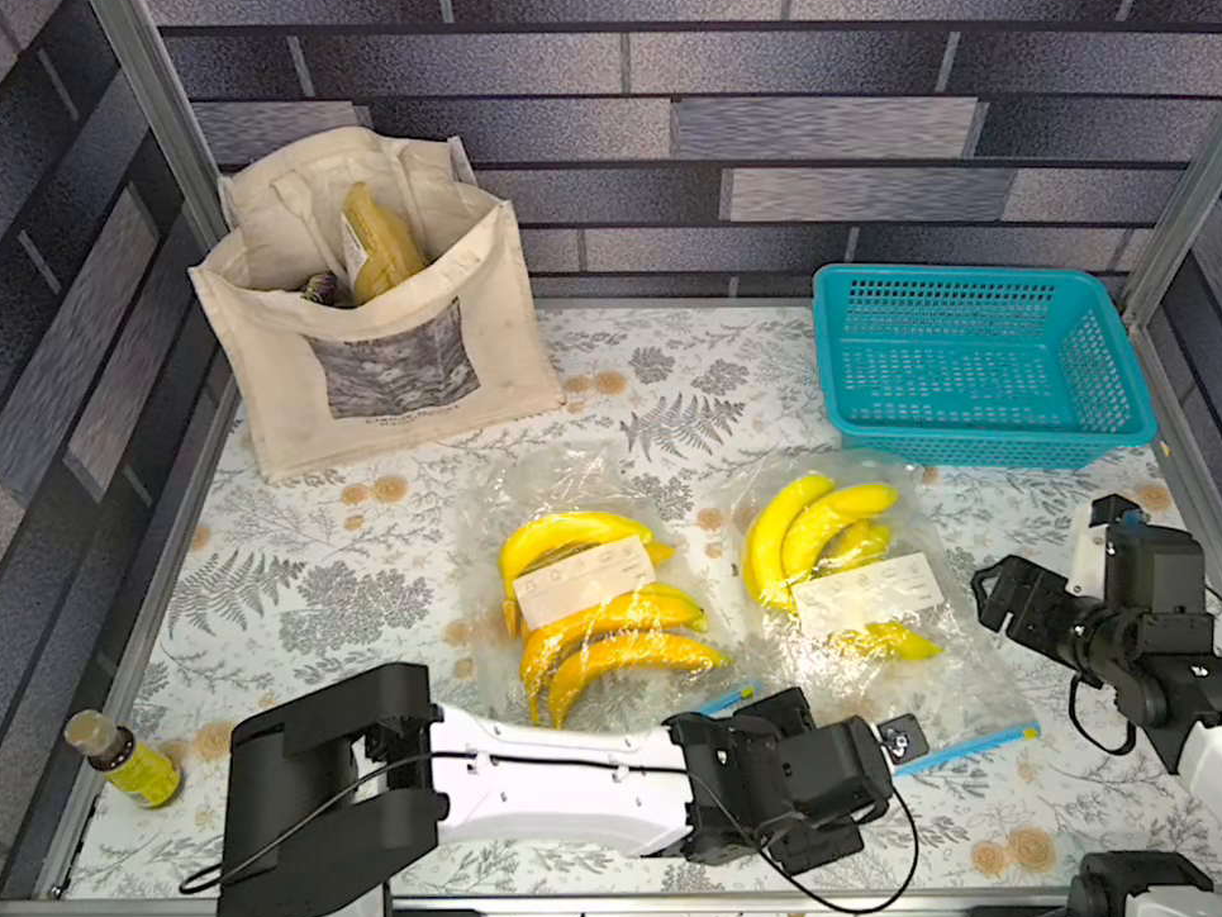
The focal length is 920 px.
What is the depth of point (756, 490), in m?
0.97
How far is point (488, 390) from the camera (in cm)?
104.4
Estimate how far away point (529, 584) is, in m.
0.90
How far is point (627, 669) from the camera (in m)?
0.89
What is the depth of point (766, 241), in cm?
120.8
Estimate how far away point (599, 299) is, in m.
1.28
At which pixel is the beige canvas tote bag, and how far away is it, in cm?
(460, 345), 98.4 cm
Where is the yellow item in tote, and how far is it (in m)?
(395, 255), 0.952 m
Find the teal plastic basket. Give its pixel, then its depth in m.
(925, 364), 1.173 m
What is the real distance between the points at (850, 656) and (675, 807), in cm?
37.1
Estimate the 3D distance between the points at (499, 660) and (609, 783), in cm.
41.8
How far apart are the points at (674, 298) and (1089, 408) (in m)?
0.54
